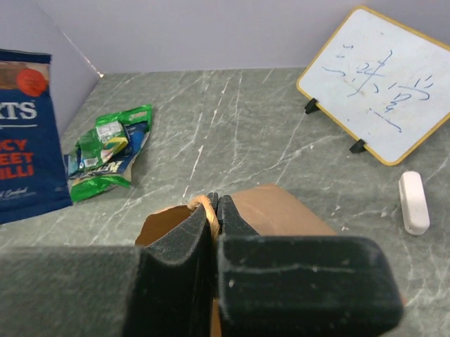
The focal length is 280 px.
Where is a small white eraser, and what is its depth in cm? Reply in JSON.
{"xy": [415, 208], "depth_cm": 44.4}
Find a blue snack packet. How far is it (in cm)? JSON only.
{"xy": [33, 182], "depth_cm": 32.6}
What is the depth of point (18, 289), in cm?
3.5
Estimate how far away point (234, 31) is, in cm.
70.9
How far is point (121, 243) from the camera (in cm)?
60.6
